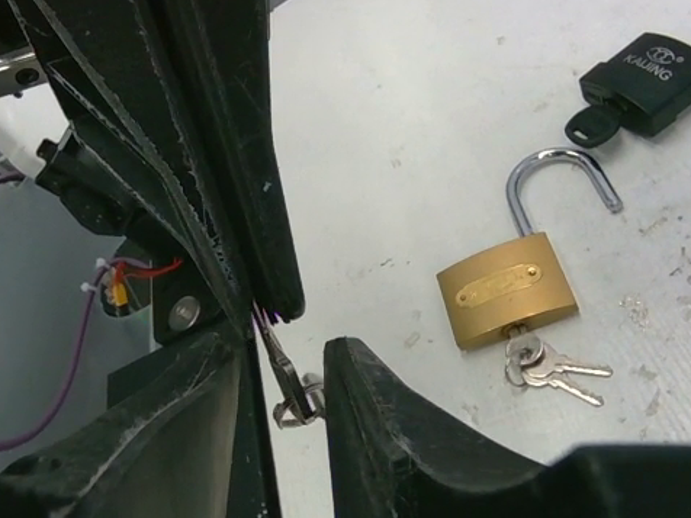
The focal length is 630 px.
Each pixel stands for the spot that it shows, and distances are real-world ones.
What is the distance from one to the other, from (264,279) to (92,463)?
0.230 feet

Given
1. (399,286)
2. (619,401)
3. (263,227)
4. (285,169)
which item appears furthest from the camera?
(285,169)

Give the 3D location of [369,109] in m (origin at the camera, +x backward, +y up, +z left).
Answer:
(-0.514, 0.120, -0.018)

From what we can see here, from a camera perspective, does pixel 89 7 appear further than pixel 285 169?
No

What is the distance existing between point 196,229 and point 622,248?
0.958 feet

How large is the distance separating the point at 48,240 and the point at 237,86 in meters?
0.608

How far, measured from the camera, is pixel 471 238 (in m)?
0.407

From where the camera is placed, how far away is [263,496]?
15.01 inches

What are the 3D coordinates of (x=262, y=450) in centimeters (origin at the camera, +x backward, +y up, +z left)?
(-40.0, -12.3, 5.4)

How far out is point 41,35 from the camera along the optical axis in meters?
0.137

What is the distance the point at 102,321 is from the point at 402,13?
1.236ft

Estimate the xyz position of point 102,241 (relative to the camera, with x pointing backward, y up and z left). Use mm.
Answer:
(-603, 17, 240)

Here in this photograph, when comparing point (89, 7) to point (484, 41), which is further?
point (484, 41)

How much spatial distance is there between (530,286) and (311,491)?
0.568 ft

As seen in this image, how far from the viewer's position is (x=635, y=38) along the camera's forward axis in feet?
1.387

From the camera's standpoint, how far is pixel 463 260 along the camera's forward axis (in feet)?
1.248

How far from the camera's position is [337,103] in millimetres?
536

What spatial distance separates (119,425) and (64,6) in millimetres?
73

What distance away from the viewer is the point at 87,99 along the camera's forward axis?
5.59 inches

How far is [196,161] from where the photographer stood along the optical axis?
0.124 meters

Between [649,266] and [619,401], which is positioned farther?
[649,266]

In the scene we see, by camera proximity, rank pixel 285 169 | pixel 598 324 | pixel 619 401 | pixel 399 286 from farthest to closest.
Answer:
pixel 285 169 → pixel 399 286 → pixel 598 324 → pixel 619 401

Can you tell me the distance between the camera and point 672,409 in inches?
12.07
